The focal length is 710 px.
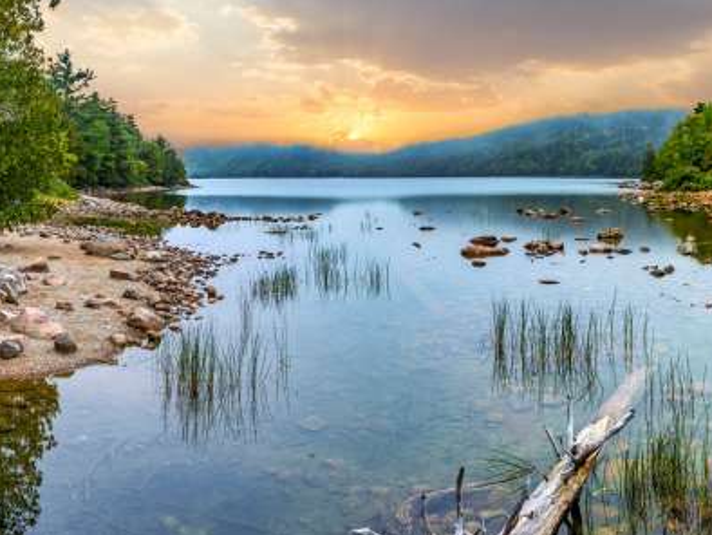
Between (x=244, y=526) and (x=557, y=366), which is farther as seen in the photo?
(x=557, y=366)

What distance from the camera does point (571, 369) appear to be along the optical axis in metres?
13.0

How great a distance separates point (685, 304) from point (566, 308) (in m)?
4.43

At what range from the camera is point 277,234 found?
44.1m

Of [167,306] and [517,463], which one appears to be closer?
[517,463]

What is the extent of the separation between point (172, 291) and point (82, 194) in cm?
6147

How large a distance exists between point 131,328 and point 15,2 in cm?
734

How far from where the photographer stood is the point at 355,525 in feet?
25.2

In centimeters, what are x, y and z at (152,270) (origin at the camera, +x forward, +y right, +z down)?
(2428, -686, 1)

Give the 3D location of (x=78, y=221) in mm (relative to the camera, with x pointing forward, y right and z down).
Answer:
(47253, -18333, -3204)

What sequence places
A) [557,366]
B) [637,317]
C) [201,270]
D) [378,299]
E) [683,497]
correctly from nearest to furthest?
[683,497], [557,366], [637,317], [378,299], [201,270]

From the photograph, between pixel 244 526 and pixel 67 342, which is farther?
pixel 67 342

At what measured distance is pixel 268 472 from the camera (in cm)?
908

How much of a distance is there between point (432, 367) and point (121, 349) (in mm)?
6232

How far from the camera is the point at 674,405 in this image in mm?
10803

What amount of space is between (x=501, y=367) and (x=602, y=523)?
6.08 meters

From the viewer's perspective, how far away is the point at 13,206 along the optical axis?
847 inches

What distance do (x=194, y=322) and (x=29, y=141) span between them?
7528 mm

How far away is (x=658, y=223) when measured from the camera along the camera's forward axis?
48.1 metres

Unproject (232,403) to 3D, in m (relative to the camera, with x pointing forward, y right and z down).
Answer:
(11.71, -1.97, 2.13)

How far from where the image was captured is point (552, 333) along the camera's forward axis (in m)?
15.1

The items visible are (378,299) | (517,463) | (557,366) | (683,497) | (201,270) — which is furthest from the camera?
(201,270)

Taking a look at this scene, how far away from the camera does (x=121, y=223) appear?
161 feet
